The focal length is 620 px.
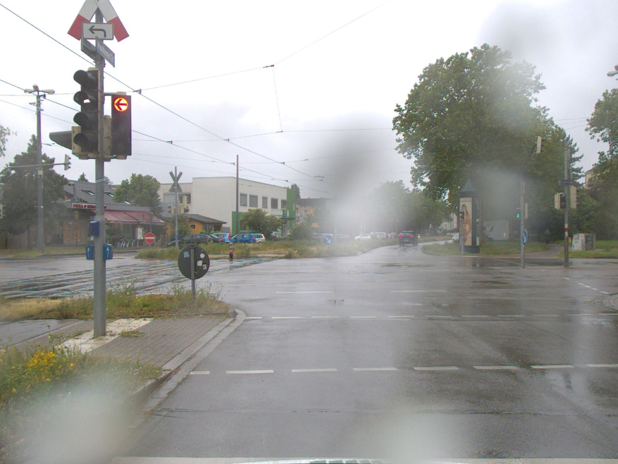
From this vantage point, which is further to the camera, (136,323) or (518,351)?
(136,323)

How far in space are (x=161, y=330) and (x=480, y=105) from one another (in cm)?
4487

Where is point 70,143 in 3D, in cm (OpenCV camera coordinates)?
(-330, -117, 870)

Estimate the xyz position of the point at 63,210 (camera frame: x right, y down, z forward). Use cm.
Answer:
(-2026, -170, 5219)

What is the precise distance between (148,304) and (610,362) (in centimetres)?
778

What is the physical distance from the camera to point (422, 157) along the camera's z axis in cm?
5267

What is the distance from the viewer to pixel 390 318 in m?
10.8

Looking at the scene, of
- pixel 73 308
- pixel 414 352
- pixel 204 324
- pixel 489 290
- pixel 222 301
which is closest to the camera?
pixel 414 352

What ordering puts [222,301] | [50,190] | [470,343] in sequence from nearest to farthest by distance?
[470,343] < [222,301] < [50,190]

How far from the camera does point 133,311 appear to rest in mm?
10979

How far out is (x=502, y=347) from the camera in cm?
827

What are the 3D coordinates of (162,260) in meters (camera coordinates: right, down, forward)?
(-7.92, 1.48, 34.03)

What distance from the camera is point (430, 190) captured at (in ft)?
192

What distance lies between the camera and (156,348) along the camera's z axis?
7.96 meters

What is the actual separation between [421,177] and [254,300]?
45.8 metres

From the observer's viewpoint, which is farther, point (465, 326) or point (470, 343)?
point (465, 326)

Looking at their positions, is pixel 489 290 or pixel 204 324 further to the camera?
pixel 489 290

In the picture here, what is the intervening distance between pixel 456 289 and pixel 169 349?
967 centimetres

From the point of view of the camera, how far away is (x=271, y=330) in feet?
31.6

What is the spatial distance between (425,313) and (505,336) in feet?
8.62

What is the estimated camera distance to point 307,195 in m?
36.2

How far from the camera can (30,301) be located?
13.1 m

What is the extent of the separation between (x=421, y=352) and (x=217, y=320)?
398cm
